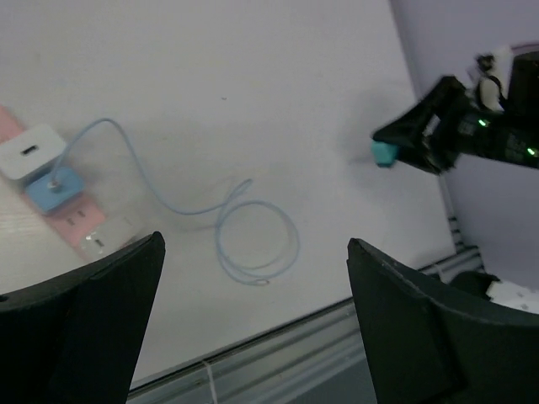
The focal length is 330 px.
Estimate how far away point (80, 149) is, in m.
0.377
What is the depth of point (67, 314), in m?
0.078
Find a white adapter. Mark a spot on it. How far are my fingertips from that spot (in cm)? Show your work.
Where the fingertips would meet: at (255, 243), depth ≈ 14.9 cm
White adapter: at (29, 155), depth ≈ 28.1 cm
Forward = object depth − fingertip depth = 28.1 − 14.9 = 13.2 cm
Right of the fingertips ≈ -20.0 cm
Down from the fingertips ≈ -6.0 cm
Distance = √(forward² + right² + down²) = √(13.2² + (-20.0)² + (-6.0)²) = 24.7 cm
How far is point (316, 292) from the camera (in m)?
0.514
